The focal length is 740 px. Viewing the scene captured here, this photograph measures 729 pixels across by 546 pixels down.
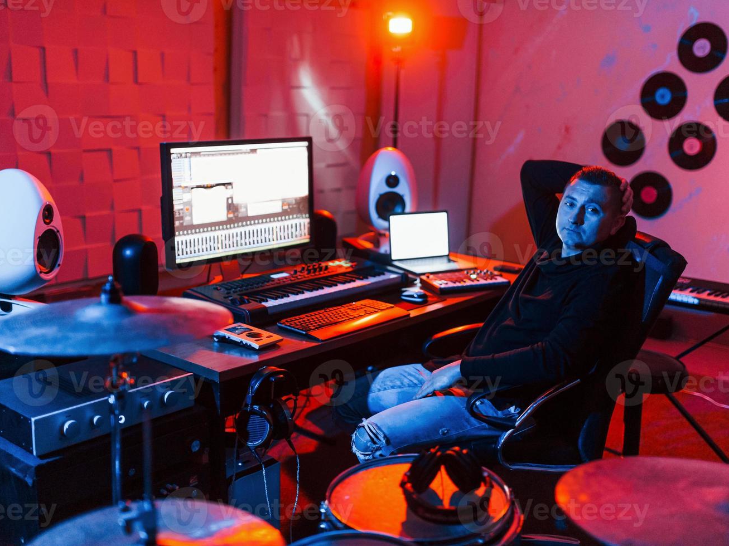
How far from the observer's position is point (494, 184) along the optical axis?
509 centimetres

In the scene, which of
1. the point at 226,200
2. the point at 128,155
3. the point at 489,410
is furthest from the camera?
the point at 128,155

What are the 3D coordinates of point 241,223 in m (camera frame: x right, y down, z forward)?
(-0.47, -0.19, 2.81)

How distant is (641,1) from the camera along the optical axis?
4.35m

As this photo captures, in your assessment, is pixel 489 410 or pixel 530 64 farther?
pixel 530 64

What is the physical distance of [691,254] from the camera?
4434 millimetres

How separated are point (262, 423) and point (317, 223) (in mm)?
1275

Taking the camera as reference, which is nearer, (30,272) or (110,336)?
(110,336)

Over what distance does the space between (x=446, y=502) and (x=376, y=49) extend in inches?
139

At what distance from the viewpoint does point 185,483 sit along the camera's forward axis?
2294 mm

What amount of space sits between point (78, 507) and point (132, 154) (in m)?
1.79

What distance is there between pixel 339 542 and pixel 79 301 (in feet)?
2.28

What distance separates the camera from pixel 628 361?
2154 mm

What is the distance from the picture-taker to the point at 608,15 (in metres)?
4.46

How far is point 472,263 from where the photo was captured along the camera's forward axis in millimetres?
3387

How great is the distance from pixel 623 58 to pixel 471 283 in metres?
2.29

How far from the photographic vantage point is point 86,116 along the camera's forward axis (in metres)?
3.17

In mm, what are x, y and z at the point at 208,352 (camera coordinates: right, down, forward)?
(-486, 247, 2291)

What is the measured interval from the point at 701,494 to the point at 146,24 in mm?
2952

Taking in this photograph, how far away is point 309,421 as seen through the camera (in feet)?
11.4

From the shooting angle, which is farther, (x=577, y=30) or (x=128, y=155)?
(x=577, y=30)

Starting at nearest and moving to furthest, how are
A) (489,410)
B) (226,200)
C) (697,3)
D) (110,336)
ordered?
(110,336)
(489,410)
(226,200)
(697,3)

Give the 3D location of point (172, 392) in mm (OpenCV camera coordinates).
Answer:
(-572, 356, 2192)
